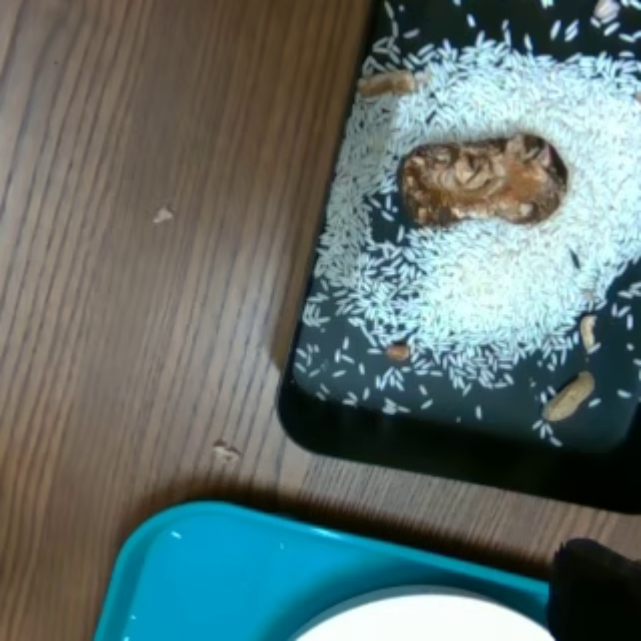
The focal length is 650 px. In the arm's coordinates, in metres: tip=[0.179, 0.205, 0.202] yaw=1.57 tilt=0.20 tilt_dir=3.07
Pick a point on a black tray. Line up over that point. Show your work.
Black tray: pixel (633, 461)
Where the gripper would land: (233, 288)
Offset right in the picture ≈ 0.191 m
Offset up in the picture ≈ -0.078 m
Picture right, in the arm's axes = (cos(yaw), sin(yaw)) = (cos(1.57), sin(1.57)) = (0.001, 1.000)
Picture up, in the arm's axes = (-sin(yaw), cos(yaw)) = (-1.000, 0.001)
Move = offset right × picture right + offset up × picture up = 0.191 × (0.001, 1.000) + (-0.078) × (-1.000, 0.001) = (0.078, 0.191) m
Goal = tip + move = (0.179, 0.205) + (0.078, 0.191) = (0.257, 0.396) m
Distance to move = √(0.078² + 0.191²) = 0.206 m
Lined up before moving (within 0.02 m)? 0.206 ≥ 0.02, so no
